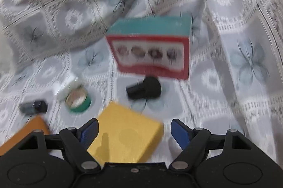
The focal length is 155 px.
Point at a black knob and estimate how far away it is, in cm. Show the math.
Position in the image: (145, 89)
Edge pixels: (126, 89), (161, 86)
Size in pixels = sqrt((161 - 126)**2 + (89 - 86)**2) = 35 px
Real size ~ 5.7 cm
Depth = focal length * real size / size in pixels = 155 * 5.7 / 35 = 25.2 cm
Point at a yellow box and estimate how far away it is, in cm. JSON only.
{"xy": [126, 136], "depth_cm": 17.8}
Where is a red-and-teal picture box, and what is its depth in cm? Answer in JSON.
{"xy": [150, 50], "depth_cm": 24.0}
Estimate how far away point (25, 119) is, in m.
0.264
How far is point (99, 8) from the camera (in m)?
0.304
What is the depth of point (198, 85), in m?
0.248
